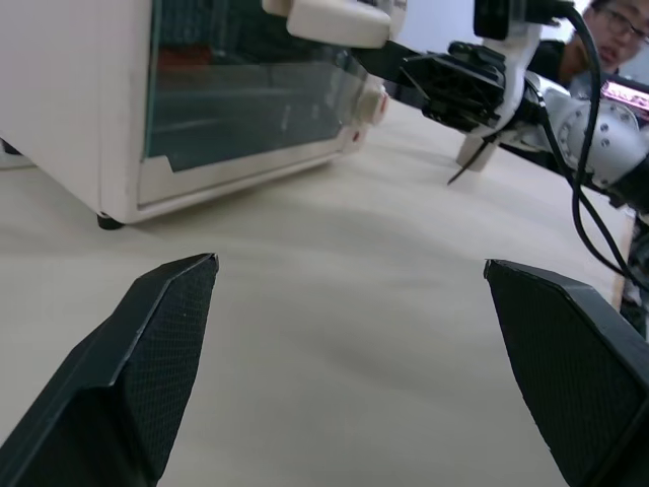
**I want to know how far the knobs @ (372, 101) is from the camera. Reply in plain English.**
The camera is separated from the knobs @ (372, 101) by 42.8cm.

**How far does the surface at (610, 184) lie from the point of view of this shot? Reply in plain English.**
In camera coordinates, the surface at (610, 184) has a depth of 30.9cm.

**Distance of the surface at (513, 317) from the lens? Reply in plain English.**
In camera coordinates, the surface at (513, 317) has a depth of 8.9cm.

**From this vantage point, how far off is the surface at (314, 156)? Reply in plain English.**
The depth at the surface at (314, 156) is 41.0cm.

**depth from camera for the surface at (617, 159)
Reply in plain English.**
The camera is separated from the surface at (617, 159) by 29.9cm.

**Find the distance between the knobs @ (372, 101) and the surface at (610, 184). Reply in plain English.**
The surface at (610, 184) lies at a distance from the knobs @ (372, 101) of about 23.5cm.

